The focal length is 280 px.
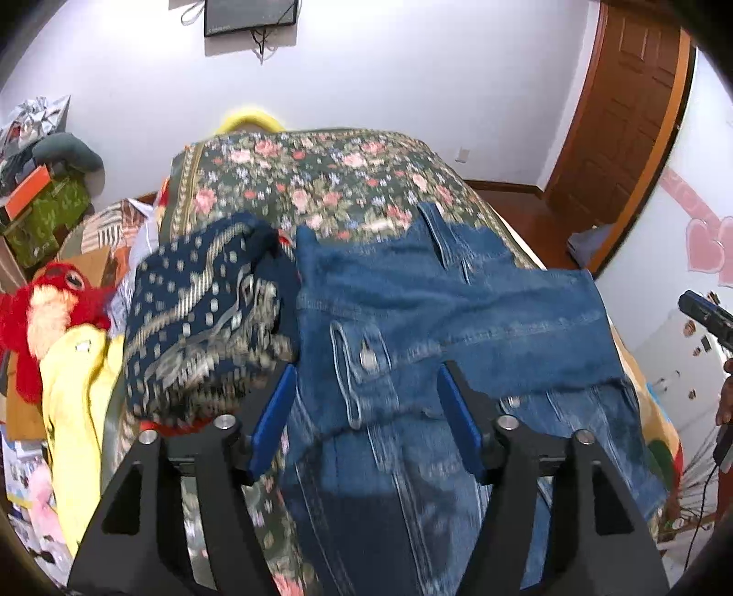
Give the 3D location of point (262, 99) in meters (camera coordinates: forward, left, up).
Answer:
(0.972, 0.472, 0.880)

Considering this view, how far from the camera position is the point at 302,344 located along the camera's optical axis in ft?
0.745

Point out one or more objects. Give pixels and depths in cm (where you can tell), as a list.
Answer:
- navy patterned garment [202, 321]: 22.7 cm
- red plush toy [51, 298]
- blue denim jacket [458, 317]: 31.5 cm
- floral bedspread [321, 184]: 54.4 cm
- door [632, 106]

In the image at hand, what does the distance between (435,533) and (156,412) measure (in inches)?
9.86

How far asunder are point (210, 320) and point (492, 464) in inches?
9.73

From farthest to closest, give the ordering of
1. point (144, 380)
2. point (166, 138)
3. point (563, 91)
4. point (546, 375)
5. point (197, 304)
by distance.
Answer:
point (563, 91)
point (166, 138)
point (546, 375)
point (197, 304)
point (144, 380)

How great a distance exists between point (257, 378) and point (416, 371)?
15.6cm

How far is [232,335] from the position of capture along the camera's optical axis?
218 millimetres

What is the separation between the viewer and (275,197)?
1.580 feet

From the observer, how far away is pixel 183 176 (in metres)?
0.420

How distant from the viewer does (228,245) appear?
255 millimetres

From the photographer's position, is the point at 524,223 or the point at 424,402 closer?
the point at 424,402

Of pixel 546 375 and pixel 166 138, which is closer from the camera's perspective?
pixel 546 375

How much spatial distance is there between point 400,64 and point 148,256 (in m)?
1.360

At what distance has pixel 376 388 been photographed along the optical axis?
9.72 inches

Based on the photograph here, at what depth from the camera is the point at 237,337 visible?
0.215m

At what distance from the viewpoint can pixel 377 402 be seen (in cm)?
24.2

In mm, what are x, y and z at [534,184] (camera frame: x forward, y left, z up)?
(1876, -1368, 911)
